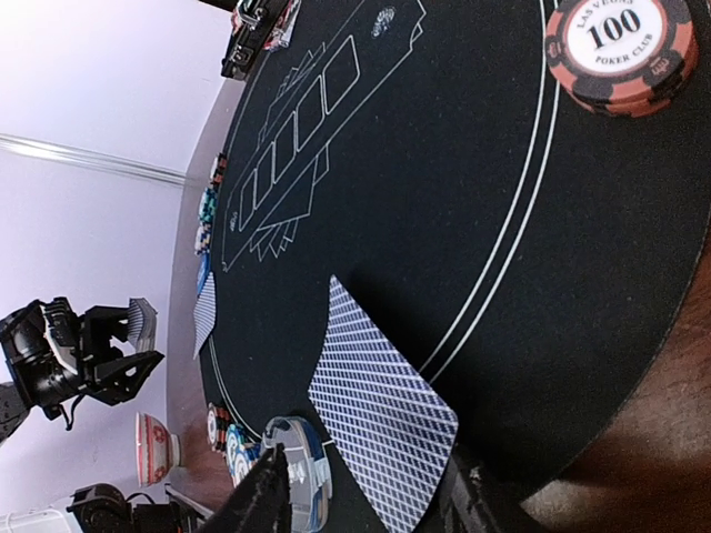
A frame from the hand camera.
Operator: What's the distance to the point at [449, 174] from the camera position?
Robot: 11.7 centimeters
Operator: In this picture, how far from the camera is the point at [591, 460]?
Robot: 6.5 centimeters
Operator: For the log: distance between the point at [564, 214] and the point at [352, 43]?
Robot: 16.9 centimeters
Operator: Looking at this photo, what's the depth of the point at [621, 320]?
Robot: 6.6 centimeters
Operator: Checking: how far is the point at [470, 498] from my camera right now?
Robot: 6.7 centimeters
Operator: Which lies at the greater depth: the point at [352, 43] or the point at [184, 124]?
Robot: The point at [184, 124]
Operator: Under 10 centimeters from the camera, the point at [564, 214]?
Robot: Yes
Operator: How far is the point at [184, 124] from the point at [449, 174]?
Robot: 81.5 centimeters
